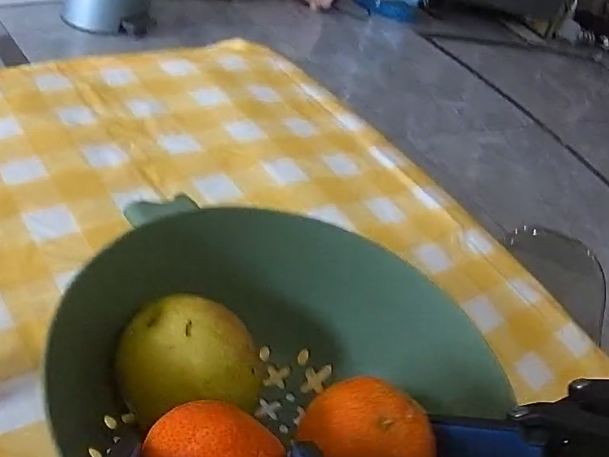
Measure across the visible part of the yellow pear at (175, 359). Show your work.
Real span ≈ 6.1 cm
Edges: (116, 370), (255, 345)
Apparent span = √((255 − 116)² + (370 − 345)²) = 141 px
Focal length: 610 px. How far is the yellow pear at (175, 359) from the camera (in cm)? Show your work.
Depth = focal length × real span ÷ apparent span = 610 × 6.1 ÷ 141 = 26.4 cm
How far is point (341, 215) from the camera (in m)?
0.44
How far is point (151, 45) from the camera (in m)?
1.48
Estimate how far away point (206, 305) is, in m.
0.26
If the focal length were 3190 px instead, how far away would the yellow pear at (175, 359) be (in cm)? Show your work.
Depth = focal length × real span ÷ apparent span = 3190 × 6.1 ÷ 141 = 138.0 cm
